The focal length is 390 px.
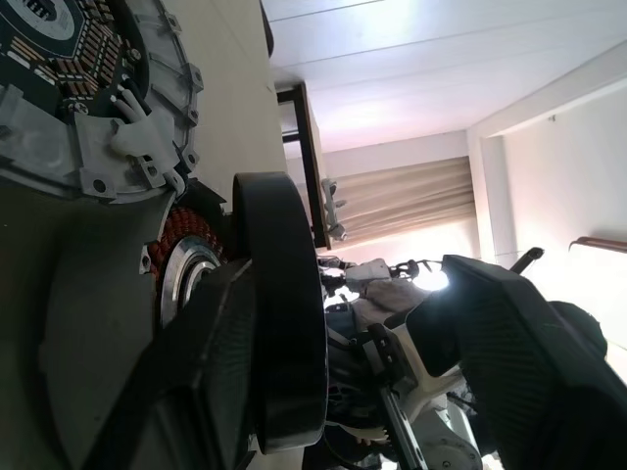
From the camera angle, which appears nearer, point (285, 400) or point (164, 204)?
point (285, 400)

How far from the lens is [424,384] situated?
0.723 feet

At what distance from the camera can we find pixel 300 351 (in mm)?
88

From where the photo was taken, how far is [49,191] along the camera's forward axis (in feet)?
0.277

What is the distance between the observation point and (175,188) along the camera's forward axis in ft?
0.382

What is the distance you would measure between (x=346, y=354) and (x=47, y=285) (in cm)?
15.6

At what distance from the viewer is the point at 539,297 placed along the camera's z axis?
0.227ft

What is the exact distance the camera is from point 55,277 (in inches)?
3.89

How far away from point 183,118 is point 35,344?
8.3cm

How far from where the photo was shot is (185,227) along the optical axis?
0.145 meters

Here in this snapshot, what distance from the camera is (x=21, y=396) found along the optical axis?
85 mm

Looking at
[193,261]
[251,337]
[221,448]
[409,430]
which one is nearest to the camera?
[221,448]

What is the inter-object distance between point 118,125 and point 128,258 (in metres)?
0.037

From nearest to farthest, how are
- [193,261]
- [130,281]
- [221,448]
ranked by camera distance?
[221,448], [130,281], [193,261]

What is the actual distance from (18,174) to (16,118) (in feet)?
0.040

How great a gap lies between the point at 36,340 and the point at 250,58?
404 millimetres

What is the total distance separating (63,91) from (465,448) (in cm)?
33.3

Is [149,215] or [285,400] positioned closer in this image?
[285,400]

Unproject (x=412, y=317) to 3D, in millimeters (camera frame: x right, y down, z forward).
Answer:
(59, 49, 228)

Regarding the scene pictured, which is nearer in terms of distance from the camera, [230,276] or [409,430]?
[230,276]

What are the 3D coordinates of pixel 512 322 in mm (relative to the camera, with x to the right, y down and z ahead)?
(35, 15, 67)

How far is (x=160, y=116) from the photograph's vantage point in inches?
4.81

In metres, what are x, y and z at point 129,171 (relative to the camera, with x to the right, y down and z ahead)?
(-0.052, -0.018, 0.105)
